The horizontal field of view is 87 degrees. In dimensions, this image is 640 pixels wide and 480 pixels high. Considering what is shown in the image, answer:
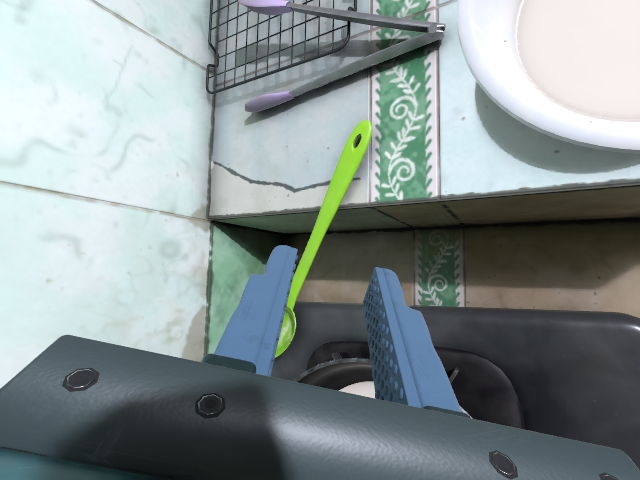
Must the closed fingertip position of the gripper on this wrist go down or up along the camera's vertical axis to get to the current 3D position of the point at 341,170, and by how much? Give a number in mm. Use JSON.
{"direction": "up", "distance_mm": 92}

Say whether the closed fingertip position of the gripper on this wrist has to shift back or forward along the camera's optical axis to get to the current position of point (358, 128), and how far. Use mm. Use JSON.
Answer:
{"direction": "forward", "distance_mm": 200}

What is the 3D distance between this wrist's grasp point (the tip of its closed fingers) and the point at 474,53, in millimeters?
191

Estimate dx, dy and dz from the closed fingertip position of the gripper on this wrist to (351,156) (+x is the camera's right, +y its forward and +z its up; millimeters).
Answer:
(28, 204, 105)

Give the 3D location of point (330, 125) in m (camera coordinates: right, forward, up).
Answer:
(0.012, 0.391, 0.134)

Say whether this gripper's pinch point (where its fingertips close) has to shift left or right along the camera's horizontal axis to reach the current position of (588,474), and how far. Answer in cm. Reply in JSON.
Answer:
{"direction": "right", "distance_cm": 4.2}

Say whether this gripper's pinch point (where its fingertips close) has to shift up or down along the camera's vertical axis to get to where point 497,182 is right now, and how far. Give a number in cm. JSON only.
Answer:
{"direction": "up", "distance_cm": 6.8}

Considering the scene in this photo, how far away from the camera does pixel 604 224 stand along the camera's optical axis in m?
0.40

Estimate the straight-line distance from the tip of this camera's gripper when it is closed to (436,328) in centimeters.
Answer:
23.5

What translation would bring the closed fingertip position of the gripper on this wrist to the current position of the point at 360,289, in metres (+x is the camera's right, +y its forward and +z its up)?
(0.061, 0.400, -0.065)

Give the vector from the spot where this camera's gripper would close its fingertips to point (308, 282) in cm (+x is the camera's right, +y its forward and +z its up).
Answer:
(-2.6, 45.1, -6.0)

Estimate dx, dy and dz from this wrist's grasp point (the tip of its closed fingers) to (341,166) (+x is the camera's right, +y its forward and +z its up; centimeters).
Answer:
(1.8, 21.1, 9.6)

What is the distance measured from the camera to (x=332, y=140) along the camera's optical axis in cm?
38.8

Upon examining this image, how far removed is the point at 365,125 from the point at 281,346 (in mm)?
281

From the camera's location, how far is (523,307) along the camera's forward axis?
0.44 m

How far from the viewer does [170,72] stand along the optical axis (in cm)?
43.4

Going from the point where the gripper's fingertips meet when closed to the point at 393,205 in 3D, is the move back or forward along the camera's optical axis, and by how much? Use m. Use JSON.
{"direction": "forward", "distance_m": 0.197}

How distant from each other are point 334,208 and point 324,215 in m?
0.01

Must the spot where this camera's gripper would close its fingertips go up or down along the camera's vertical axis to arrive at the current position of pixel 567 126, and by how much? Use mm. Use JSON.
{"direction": "up", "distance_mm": 84}
